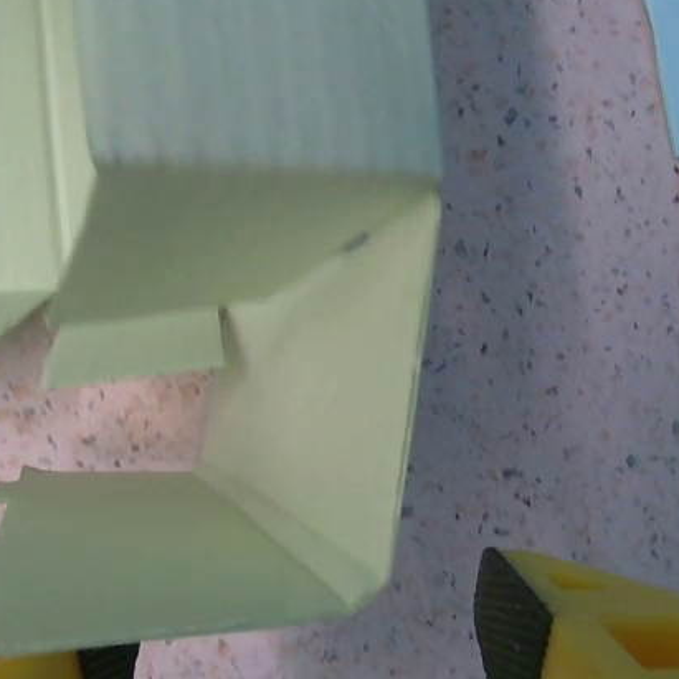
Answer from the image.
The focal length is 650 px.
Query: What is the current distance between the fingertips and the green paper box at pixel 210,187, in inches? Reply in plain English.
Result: The Euclidean distance from the gripper fingertips to the green paper box at pixel 210,187 is 2.3 inches.
